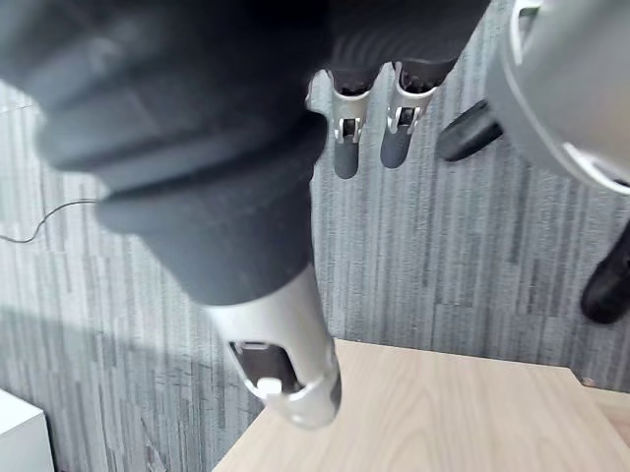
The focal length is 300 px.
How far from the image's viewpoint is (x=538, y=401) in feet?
1.416

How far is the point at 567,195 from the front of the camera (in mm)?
480

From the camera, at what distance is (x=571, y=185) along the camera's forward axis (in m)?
0.476

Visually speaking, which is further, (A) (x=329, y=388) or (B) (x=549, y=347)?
(B) (x=549, y=347)

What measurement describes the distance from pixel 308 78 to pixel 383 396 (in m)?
0.487

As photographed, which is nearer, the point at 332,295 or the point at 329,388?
the point at 329,388

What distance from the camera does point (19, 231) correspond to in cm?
102.0

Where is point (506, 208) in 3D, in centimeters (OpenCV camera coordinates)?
(34.9, -6.7, 51.3)

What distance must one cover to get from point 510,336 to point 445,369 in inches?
5.39

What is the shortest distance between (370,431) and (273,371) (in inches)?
15.31

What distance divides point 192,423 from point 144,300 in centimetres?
38.2

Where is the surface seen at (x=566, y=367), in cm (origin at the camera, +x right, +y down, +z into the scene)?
(45.5, 20.8, 51.0)

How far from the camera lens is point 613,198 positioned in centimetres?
45.8

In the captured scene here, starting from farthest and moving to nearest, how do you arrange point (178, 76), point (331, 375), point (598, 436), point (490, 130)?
point (490, 130) → point (598, 436) → point (331, 375) → point (178, 76)

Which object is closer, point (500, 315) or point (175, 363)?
point (500, 315)

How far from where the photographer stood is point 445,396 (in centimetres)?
44.7

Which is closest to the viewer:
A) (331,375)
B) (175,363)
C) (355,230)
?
(331,375)

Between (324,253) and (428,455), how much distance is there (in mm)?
392

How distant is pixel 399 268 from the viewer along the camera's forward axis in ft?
1.944

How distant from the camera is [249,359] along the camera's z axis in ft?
0.204

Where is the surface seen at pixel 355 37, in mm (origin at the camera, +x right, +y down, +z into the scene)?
(10, -40, 56)

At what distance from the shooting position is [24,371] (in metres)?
1.134

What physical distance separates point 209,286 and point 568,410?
57.4cm
